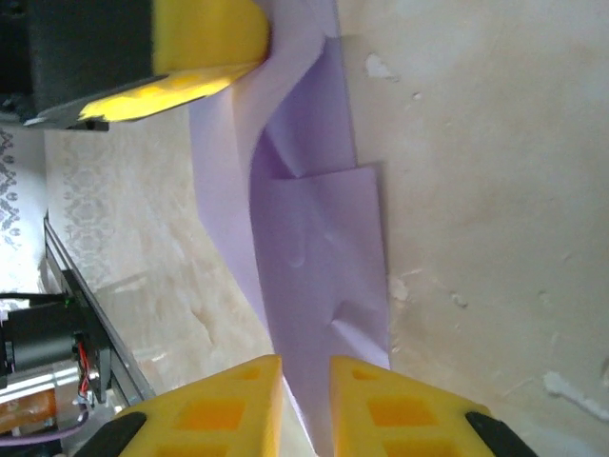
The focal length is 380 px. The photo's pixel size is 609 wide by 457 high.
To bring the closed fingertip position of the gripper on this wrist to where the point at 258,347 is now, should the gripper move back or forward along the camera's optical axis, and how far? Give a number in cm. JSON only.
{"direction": "forward", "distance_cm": 5.3}

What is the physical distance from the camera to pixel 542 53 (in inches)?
2.59

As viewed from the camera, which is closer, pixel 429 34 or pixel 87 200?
pixel 429 34

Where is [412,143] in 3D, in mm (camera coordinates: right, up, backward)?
(25, 21, -87)

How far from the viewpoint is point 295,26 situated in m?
0.11

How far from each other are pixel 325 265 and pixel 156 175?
0.14 meters

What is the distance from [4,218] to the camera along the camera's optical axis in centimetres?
59.2

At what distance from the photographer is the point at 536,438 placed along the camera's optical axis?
0.236 feet

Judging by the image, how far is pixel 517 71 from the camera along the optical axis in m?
0.07

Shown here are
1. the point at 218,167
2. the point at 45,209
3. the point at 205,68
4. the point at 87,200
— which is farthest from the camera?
the point at 45,209

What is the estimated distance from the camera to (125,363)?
303 millimetres

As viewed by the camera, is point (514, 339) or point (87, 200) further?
point (87, 200)

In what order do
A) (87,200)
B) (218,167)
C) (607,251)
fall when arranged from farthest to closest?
1. (87,200)
2. (218,167)
3. (607,251)

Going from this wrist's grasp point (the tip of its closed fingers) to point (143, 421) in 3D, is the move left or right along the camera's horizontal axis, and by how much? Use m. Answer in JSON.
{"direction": "left", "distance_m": 0.027}

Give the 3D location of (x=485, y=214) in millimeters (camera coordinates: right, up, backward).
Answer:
(37, 4, -76)

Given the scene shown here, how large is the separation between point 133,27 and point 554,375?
12.5cm

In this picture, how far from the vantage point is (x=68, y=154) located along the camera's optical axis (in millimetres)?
423

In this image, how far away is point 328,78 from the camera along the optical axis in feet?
0.35

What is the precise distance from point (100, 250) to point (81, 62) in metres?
0.28

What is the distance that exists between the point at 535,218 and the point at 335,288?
0.06 meters

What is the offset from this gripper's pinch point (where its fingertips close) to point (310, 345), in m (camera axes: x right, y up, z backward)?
(0.001, -0.001, -0.027)

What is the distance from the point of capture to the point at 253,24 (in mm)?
116

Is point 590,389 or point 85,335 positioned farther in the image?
point 85,335

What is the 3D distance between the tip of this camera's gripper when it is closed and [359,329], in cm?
2.0

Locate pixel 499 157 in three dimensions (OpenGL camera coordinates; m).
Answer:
(0.038, 0.015, -0.073)

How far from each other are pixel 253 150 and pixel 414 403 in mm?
99

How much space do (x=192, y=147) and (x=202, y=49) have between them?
0.07 m
